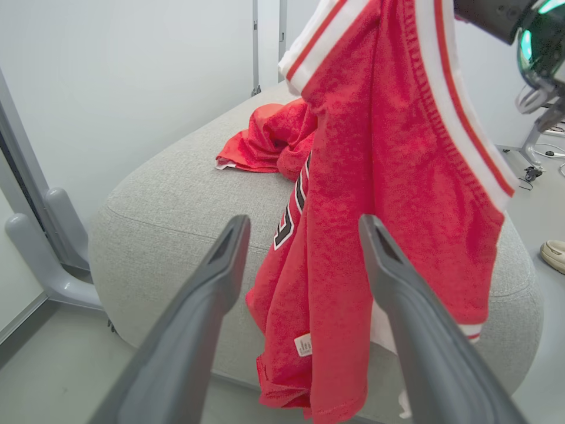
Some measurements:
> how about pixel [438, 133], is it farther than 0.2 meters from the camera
no
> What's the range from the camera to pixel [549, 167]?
1.226 meters
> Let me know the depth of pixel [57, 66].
0.525 meters
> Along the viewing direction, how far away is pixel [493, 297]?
0.251 meters
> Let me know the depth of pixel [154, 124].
0.803 meters
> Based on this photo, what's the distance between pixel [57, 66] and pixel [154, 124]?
0.284 meters
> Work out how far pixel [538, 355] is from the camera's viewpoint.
0.515 meters
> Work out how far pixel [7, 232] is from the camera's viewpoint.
0.498 meters
